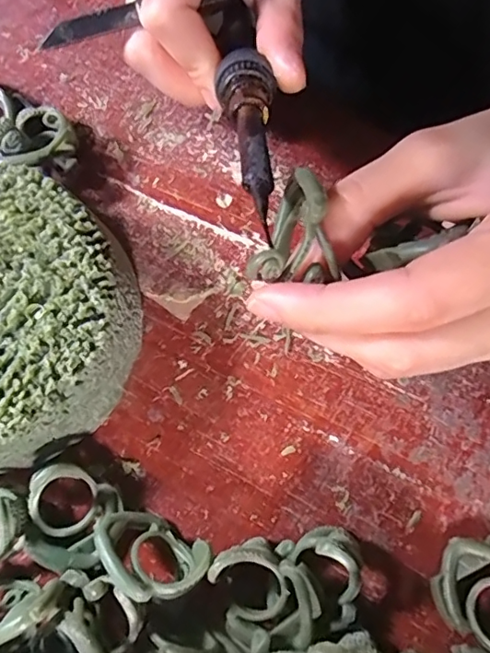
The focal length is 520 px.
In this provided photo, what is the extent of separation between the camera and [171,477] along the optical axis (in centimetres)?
19.6

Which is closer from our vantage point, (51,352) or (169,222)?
(51,352)

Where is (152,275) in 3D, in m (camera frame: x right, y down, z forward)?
(-0.039, -0.021, 0.214)

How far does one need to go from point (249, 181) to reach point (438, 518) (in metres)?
0.142

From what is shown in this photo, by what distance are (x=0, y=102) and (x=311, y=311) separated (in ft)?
0.564

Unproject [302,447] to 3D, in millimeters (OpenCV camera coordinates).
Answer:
(21, 46, 202)

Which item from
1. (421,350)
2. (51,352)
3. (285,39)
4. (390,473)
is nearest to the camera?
(421,350)

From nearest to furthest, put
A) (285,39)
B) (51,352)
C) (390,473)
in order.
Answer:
(51,352), (285,39), (390,473)

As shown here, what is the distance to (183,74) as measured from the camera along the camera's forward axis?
0.199m

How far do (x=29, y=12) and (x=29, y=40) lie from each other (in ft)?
0.056

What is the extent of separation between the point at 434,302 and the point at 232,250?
108 mm

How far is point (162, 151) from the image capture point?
0.228 meters

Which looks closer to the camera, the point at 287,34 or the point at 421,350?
the point at 421,350

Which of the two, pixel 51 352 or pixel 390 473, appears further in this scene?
pixel 390 473

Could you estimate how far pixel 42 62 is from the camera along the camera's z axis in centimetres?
23.4

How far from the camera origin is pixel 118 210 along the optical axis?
0.220 metres

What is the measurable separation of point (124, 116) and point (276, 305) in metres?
0.143

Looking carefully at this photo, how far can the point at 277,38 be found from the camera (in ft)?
0.597

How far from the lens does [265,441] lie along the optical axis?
202mm

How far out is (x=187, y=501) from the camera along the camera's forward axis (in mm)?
195

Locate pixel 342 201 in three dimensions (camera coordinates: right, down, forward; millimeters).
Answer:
(27, -35, 146)

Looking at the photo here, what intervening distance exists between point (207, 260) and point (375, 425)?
0.094 m

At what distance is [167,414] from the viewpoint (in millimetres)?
201
